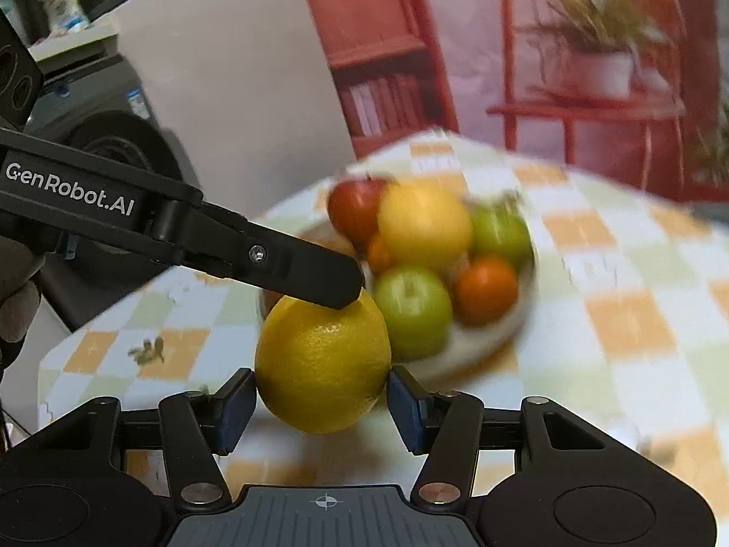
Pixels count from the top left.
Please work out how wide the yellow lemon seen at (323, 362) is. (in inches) 1.8 in
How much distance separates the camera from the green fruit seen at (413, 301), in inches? 8.4 in
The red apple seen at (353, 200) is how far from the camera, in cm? 29.9 cm
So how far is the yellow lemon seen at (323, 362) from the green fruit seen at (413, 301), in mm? 105 mm
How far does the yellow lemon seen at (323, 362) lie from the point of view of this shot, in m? 0.123 m
